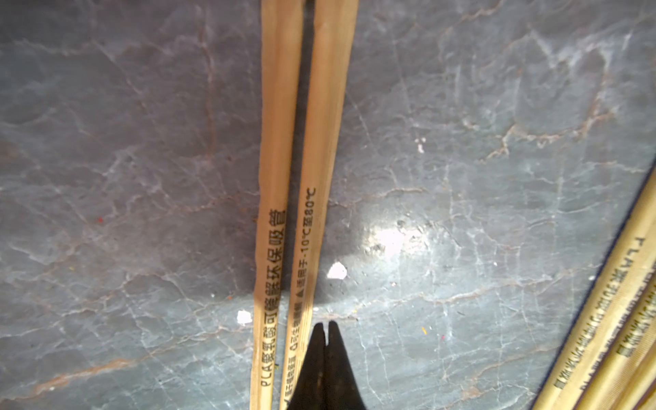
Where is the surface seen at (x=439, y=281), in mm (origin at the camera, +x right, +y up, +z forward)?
(53, -34, 107)

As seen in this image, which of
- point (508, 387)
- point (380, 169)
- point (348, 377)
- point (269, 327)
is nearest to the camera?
point (348, 377)

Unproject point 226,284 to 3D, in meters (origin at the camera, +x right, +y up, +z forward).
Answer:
(-0.043, -0.033, 0.101)

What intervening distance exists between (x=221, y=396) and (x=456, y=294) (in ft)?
0.436

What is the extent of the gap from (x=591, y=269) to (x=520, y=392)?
0.276 feet

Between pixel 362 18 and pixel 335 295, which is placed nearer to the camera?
pixel 362 18

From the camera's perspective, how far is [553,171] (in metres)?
0.092

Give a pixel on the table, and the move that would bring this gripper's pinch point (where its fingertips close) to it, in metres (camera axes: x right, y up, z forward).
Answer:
(391, 241), offset (0.028, 0.035, 0.003)

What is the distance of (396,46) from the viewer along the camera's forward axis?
0.074m

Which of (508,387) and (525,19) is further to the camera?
(508,387)

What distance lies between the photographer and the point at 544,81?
0.080 metres

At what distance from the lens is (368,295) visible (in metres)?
0.107

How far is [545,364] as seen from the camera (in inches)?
5.20

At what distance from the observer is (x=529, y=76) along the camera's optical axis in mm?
80

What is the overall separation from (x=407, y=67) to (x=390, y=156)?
0.091 ft

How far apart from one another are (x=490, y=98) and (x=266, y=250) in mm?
98

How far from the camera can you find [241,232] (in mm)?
93

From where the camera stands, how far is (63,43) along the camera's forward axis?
0.069 metres
